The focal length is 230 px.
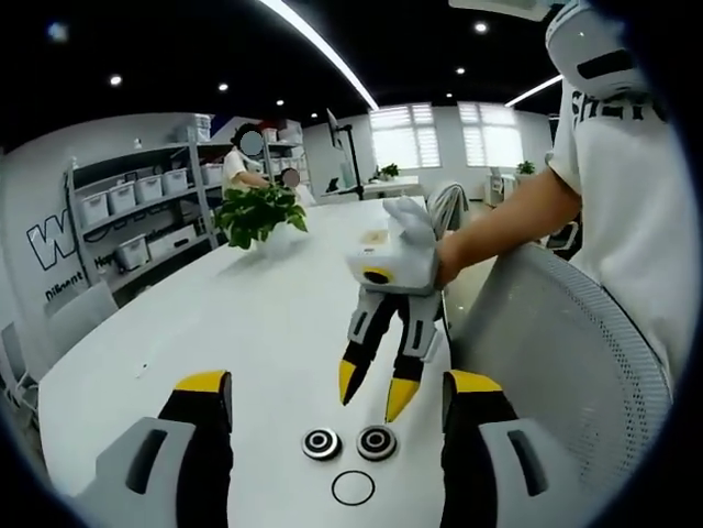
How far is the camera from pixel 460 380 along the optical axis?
9.3cm

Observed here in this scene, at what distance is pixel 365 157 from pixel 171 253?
5.04m

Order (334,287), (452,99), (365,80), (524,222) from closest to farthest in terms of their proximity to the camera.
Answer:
1. (524,222)
2. (334,287)
3. (365,80)
4. (452,99)

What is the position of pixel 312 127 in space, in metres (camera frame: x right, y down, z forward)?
(-0.883, -3.694, 5.221)

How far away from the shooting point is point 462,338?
12.36 inches

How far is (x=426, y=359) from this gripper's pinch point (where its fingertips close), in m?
0.10

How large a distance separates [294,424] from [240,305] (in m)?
0.39

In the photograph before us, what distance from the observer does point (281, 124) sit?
13.196 feet

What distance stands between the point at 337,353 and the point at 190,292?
636 millimetres

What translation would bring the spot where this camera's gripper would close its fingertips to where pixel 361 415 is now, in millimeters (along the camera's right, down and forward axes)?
(16, 124, 133)

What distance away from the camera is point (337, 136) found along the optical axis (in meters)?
1.94

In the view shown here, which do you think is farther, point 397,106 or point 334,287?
point 397,106

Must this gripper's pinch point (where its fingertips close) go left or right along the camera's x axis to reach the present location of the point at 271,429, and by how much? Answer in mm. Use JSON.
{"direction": "left", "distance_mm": 99}

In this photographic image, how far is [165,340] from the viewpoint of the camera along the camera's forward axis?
433 millimetres

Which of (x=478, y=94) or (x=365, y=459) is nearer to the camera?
(x=365, y=459)

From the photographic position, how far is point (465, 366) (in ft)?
0.91

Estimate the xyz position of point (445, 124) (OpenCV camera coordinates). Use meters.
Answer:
(2.479, -3.595, 4.618)

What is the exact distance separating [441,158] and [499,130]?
191.8cm

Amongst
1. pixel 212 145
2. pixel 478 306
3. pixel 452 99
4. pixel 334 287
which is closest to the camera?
pixel 478 306

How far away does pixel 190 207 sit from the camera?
7.875 feet

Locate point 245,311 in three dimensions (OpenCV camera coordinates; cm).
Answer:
(-24.6, 10.5, 52.4)

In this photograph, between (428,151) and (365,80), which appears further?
(428,151)

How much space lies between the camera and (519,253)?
23.9 centimetres

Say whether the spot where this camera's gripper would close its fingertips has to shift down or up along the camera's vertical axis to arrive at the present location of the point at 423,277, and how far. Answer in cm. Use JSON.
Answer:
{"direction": "up", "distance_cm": 5.1}

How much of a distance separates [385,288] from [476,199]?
622.3 cm

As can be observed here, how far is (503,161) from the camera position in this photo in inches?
176.69

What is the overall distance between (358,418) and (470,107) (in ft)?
21.63
